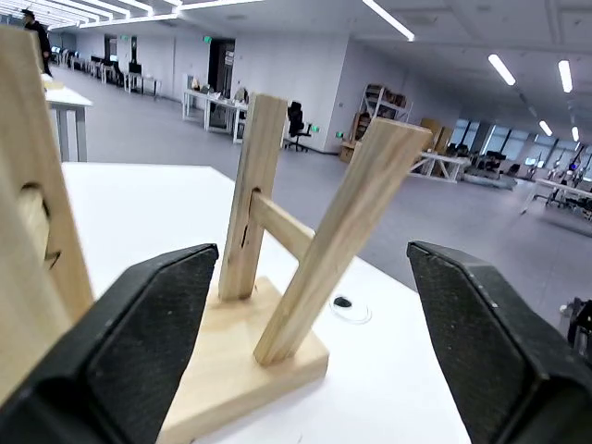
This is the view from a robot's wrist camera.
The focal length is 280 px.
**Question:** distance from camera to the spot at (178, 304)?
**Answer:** Approximately 7.6 cm

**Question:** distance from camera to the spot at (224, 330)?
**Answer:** Approximately 26.8 cm

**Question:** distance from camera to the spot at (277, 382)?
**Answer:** Approximately 23.5 cm

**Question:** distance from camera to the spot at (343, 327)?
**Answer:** Approximately 34.6 cm

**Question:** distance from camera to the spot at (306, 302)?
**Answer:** Approximately 20.3 cm

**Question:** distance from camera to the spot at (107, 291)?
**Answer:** Approximately 6.5 cm

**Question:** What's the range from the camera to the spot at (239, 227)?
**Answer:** Approximately 27.8 cm

